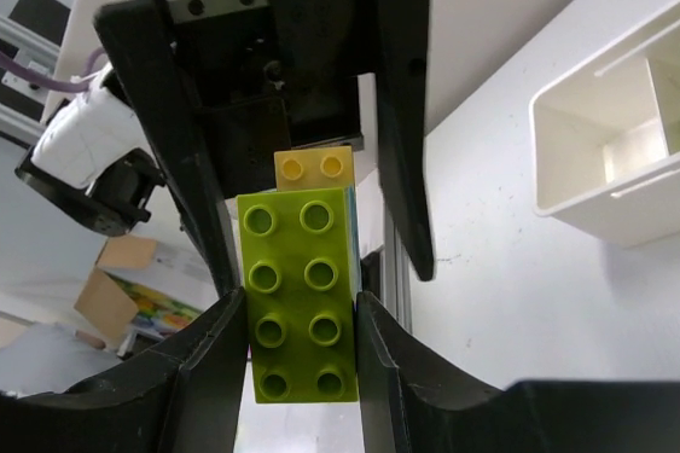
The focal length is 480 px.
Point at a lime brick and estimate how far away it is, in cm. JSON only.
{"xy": [295, 236], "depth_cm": 13.6}
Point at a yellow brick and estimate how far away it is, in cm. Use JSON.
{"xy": [325, 168], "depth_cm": 15.1}
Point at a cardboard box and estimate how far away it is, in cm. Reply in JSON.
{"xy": [147, 284], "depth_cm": 90.6}
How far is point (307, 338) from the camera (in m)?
0.136
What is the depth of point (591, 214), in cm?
35.8
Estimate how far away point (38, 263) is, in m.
2.877
